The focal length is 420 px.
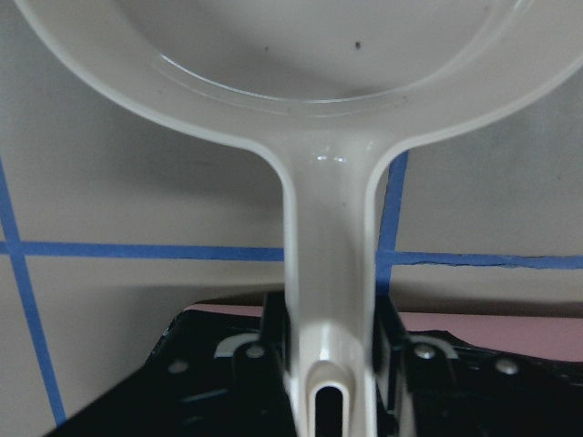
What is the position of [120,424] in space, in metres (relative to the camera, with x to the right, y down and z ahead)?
(-0.035, 0.042, 0.085)

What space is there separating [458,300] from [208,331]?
164 millimetres

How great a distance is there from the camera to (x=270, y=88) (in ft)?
0.599

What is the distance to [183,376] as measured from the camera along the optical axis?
9.7 centimetres

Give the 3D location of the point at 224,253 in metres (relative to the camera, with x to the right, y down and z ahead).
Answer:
(-0.045, 0.023, 0.268)

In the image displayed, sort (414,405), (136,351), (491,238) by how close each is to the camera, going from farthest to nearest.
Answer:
(136,351)
(491,238)
(414,405)

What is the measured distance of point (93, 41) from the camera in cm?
14.6

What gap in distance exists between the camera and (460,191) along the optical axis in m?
0.256

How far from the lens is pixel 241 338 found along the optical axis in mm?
113

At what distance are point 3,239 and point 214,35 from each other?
0.196 meters

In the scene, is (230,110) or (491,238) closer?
(230,110)

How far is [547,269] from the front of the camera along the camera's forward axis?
0.273 meters

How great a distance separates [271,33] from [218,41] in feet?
0.075

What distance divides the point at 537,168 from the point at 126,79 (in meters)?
0.231

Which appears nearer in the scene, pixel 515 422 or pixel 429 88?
pixel 515 422

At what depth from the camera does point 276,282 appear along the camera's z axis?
10.85 inches

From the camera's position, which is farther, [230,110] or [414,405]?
[230,110]

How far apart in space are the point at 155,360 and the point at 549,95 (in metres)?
0.248

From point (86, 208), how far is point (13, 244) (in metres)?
0.056

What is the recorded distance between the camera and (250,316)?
0.249m

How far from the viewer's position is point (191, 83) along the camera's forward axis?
174 millimetres

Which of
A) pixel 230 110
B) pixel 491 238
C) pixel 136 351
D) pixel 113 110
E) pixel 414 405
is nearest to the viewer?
pixel 414 405

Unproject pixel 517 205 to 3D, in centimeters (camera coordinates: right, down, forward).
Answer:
(13.7, -0.8, 25.9)
